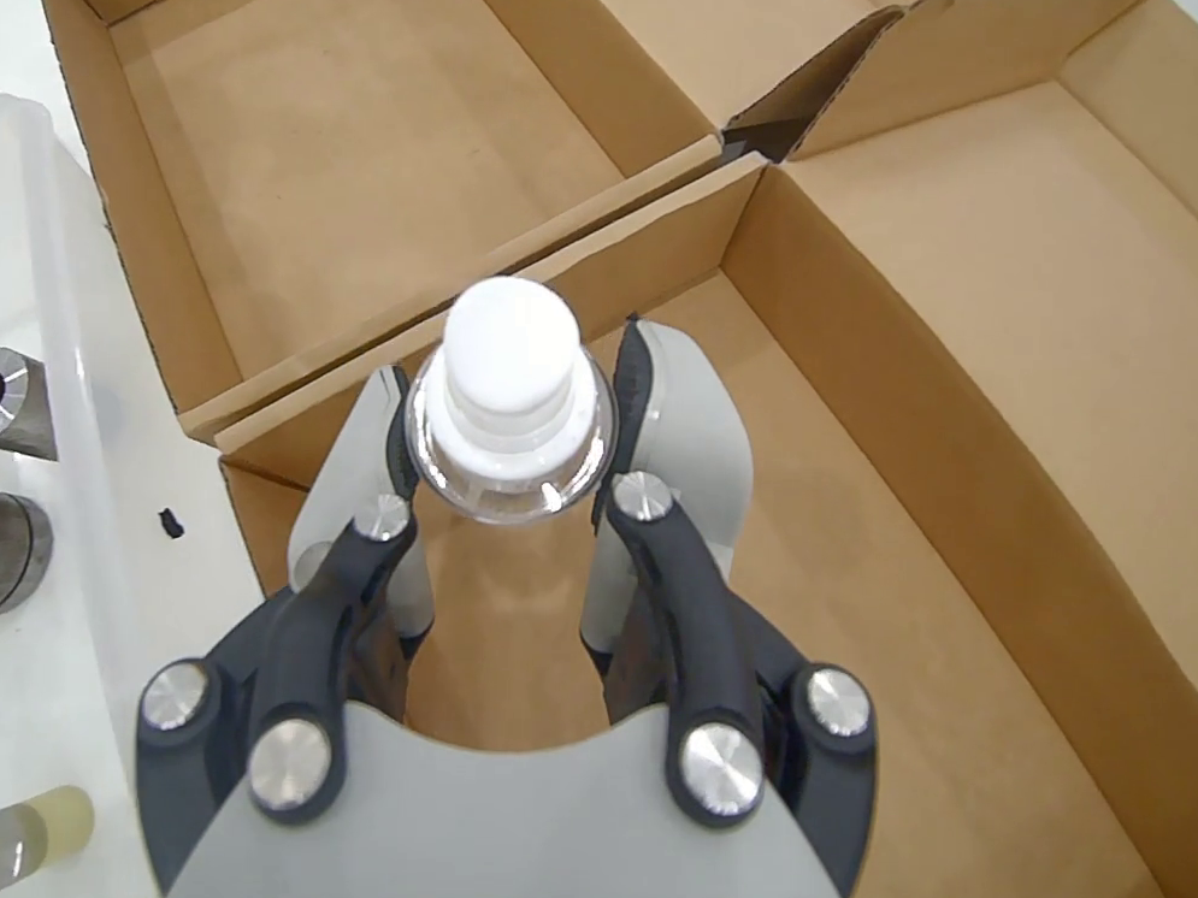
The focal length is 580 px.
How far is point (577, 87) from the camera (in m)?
0.277
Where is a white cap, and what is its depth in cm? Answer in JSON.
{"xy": [511, 391], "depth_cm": 8.3}
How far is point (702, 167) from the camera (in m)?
0.202
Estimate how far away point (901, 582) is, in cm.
21.0
